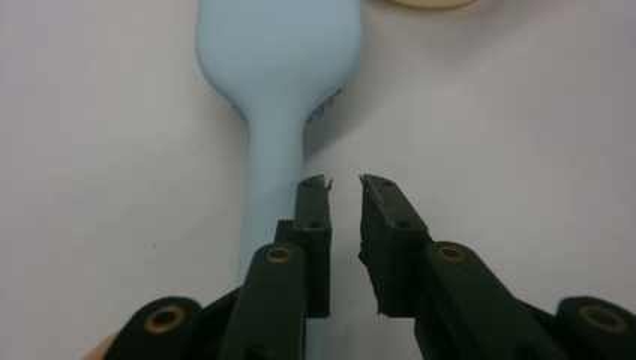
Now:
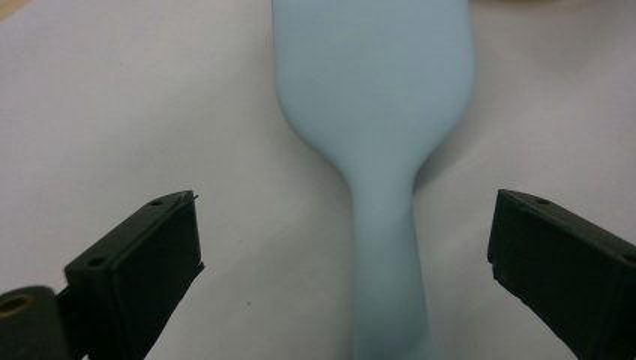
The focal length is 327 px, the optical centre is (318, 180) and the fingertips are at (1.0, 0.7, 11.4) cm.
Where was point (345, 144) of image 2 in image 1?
[250, 89]
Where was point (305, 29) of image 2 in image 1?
out of view
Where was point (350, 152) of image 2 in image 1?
[253, 95]
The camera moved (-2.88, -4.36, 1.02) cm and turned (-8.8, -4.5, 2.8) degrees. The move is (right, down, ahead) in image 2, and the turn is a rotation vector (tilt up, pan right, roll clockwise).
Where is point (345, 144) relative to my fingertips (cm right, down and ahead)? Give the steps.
Same point in image 1: (250, 89)
Lens distortion: small
Corrected for the turn = (250, 89) rotated by (8.8, 4.5, -2.8) degrees = (268, 37)
Shift in y = 37 - 144 = -107 px
Pixels from centre = 37 - 180 = -143 px
Depth = (focal length * move down - pixels from centre * move ahead) / shift = (327 * (-4.36) - (-143) * 1.02) / (-107) = (-1425.72 - (-145.86)) / (-107) = -1279.86 / (-107) = 12.0 cm
Right of the camera = (x - centre x) * depth / focal length = (345 - 318) * 12.0 / 327 = 1.0 cm
Down from the camera = (y - centre y) * depth / focal length = (144 - 180) * 12.0 / 327 = -1.3 cm
From the fingertips = (right, down, depth) - fingertips = (1.0, -1.3, 12.0) - (1.0, 0.7, 11.4) = (0.0, -2.0, 0.6) cm
Between the fingers? maybe
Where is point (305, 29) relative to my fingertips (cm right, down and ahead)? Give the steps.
Same point in image 1: out of view, so can't triangulate
Depth by eye ≈ 12.3 cm
Right of the camera = (x - centre x) * depth / focal length = (305 - 318) * 12.3 / 327 = -0.5 cm
Down from the camera = (y - centre y) * depth / focal length = (29 - 180) * 12.3 / 327 = -5.7 cm
From the fingertips = (right, down, depth) - fingertips = (-0.5, -5.7, 12.3) - (1.0, 0.7, 11.4) = (-1.5, -6.4, 0.9) cm
Between the fingers? no
